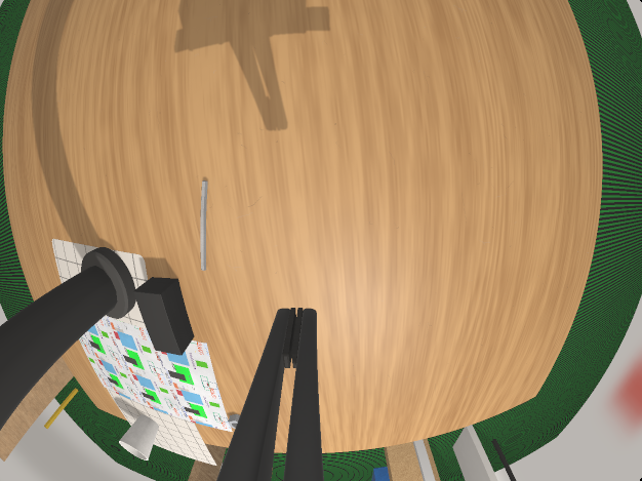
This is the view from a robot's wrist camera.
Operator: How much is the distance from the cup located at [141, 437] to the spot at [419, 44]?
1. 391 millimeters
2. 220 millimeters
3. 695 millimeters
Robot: 3
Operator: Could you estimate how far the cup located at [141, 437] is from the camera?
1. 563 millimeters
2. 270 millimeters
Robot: 2
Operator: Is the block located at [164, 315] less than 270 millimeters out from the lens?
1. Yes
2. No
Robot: 1
